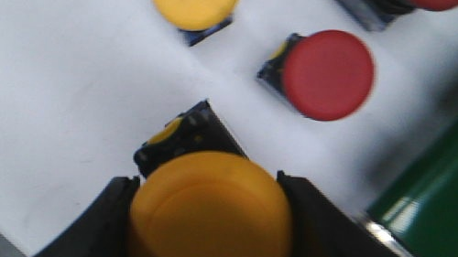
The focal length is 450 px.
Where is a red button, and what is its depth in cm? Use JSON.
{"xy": [328, 73], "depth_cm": 18.8}
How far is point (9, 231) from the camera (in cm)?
26.6
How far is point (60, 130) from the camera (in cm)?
26.2
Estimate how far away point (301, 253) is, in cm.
9.6
